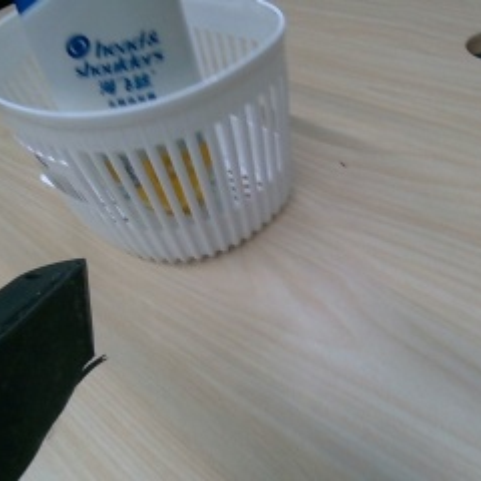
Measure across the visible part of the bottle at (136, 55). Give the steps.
Physical size ~ 5.7 cm
Opposite edges: (35, 55), (193, 55)
Size in pixels = 193 - 35 = 158 px
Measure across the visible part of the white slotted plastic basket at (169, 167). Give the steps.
Physical size ~ 12.2 cm
Opposite edges: (20, 142), (288, 123)
Size in pixels = sqrt((288 - 20)**2 + (142 - 123)**2) = 269 px
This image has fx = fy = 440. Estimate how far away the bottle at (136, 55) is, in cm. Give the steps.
Distance from the camera = focal length * physical size / size in pixels = 440 * 5.7 / 158 = 15.9 cm
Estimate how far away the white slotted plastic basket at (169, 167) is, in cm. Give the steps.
Distance from the camera = focal length * physical size / size in pixels = 440 * 12.2 / 269 = 20.0 cm
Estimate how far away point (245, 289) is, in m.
0.224
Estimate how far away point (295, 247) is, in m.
0.237
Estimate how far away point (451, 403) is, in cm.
17.4
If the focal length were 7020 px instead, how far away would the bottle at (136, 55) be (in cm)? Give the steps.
Distance from the camera = focal length * physical size / size in pixels = 7020 * 5.7 / 158 = 253.3 cm
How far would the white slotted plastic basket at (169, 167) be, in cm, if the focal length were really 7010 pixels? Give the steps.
Distance from the camera = focal length * physical size / size in pixels = 7010 * 12.2 / 269 = 317.9 cm
